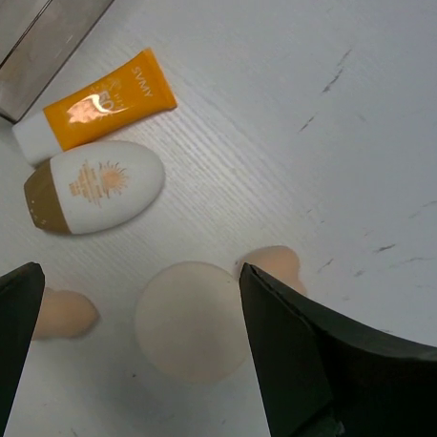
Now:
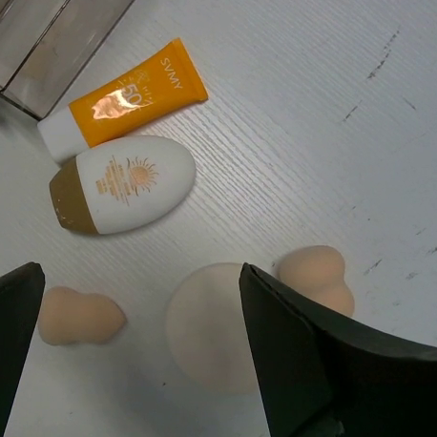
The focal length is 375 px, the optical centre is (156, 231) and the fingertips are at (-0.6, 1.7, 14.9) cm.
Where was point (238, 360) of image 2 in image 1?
[207, 352]
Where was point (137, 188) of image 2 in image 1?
[109, 191]
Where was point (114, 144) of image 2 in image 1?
[86, 148]
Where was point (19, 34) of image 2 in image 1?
out of view
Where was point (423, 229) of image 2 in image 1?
[370, 231]
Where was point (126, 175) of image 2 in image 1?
[98, 178]
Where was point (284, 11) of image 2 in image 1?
[248, 27]
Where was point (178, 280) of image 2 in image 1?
[148, 278]
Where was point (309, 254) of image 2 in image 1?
[268, 253]
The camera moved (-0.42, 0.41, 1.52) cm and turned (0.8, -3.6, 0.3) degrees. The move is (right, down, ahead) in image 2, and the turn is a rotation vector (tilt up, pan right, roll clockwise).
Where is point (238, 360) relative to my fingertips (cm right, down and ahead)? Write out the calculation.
In image 1: (207, 352)
Lens distortion: small
Corrected for the turn = (207, 352) rotated by (-0.8, 3.6, -0.3) degrees = (232, 359)
Shift in x = 232 - 238 = -6 px, too small to triangulate
Depth by eye: about 25.9 cm
Right of the camera = (x - centre x) * depth / focal length = (238 - 156) * 25.9 / 375 = 5.7 cm
Down from the camera = (y - centre y) * depth / focal length = (360 - 231) * 25.9 / 375 = 8.9 cm
Offset = (right, down, depth) - fingertips = (5.7, 8.9, 25.9) - (-0.6, 1.7, 14.9) = (6.3, 7.2, 11.0) cm
Would the fingertips close on that exact spot? no
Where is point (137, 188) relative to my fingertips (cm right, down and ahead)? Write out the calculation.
In image 1: (109, 191)
Lens distortion: small
Corrected for the turn = (109, 191) rotated by (-0.8, 3.6, -0.3) degrees = (133, 197)
Shift in y = 197 - 188 = 9 px, too small to triangulate
Depth by eye: about 24.5 cm
Right of the camera = (x - centre x) * depth / focal length = (137 - 156) * 24.5 / 375 = -1.2 cm
Down from the camera = (y - centre y) * depth / focal length = (188 - 231) * 24.5 / 375 = -2.8 cm
Offset = (right, down, depth) - fingertips = (-1.2, -2.8, 24.5) - (-0.6, 1.7, 14.9) = (-0.6, -4.5, 9.6) cm
Would the fingertips close on that exact spot? no
